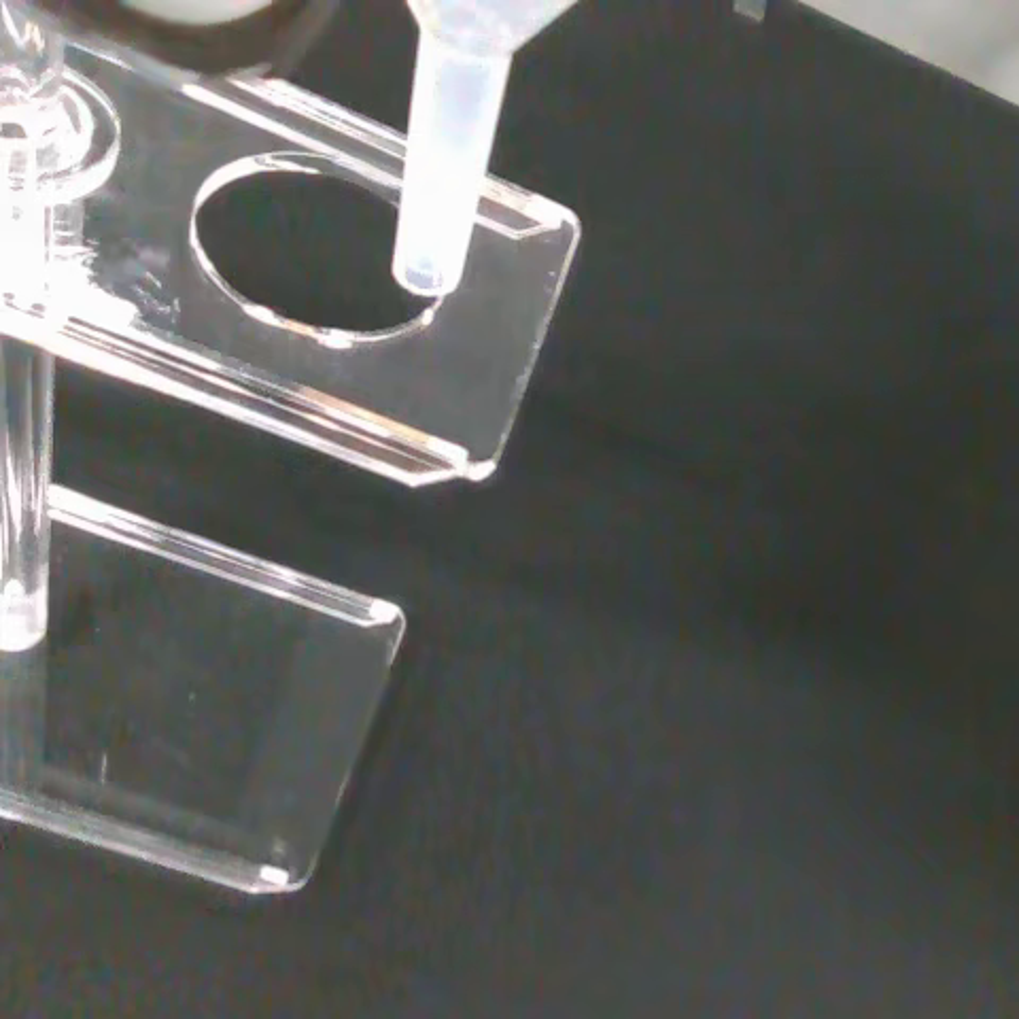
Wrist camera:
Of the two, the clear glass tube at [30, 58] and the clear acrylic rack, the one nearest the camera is the clear glass tube.
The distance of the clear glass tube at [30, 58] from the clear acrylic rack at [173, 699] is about 0.202 m.
